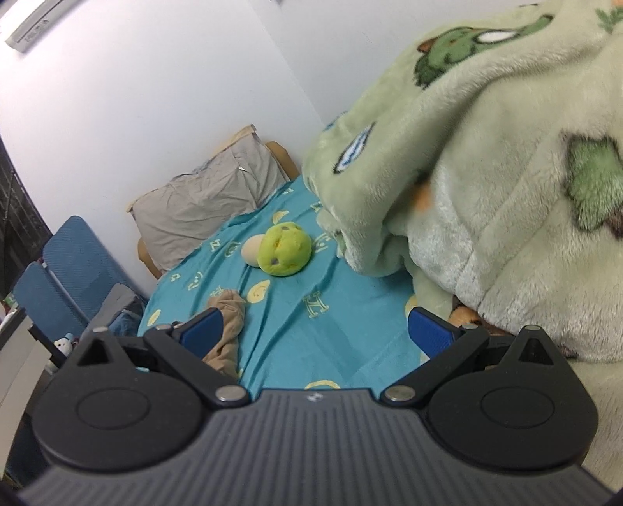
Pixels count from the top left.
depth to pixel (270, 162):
1.20 metres.
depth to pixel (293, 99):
1.31 metres.
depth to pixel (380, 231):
0.30 metres.
